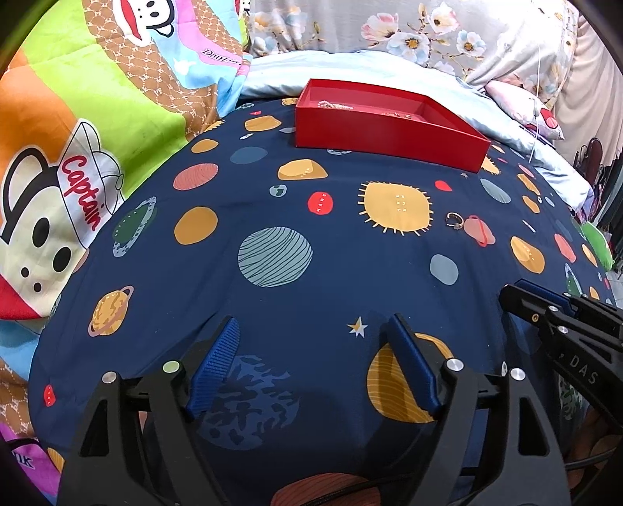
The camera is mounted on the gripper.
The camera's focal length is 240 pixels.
depth order pixel (404, 252) vs pixel (394, 215) - farther: pixel (394, 215)
measured distance pixel (297, 49) to pixel (370, 215): 121 centimeters
pixel (370, 215) distance to camera: 18 centimeters
closer to viewer pixel (282, 340) vs pixel (297, 49): pixel (282, 340)
direct distance pixel (285, 263)–pixel (282, 340): 5 centimeters
range to pixel (285, 263): 15 centimeters
direct distance pixel (394, 215)–pixel (132, 178): 28 centimeters
measured depth of pixel (132, 178): 21 centimeters
